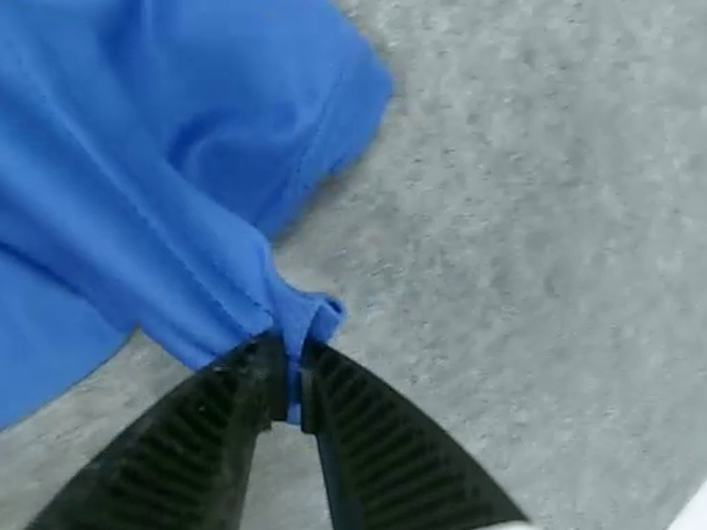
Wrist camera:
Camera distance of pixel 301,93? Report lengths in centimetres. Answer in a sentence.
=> The distance between the lens and pixel 301,93 is 21.6 cm.
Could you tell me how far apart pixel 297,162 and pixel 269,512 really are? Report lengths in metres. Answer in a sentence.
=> From pixel 297,162 to pixel 269,512 it is 0.158 m.
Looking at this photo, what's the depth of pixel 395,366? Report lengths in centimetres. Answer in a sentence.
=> Along the camera's viewing axis, pixel 395,366 is 28.4 cm out.
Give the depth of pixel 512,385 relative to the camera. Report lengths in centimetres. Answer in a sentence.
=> Relative to the camera, pixel 512,385 sits at a depth of 31.4 cm.
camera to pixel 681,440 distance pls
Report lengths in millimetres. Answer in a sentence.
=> From the viewpoint of this photo, pixel 681,440 is 373 mm away.
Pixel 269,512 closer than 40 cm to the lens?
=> yep
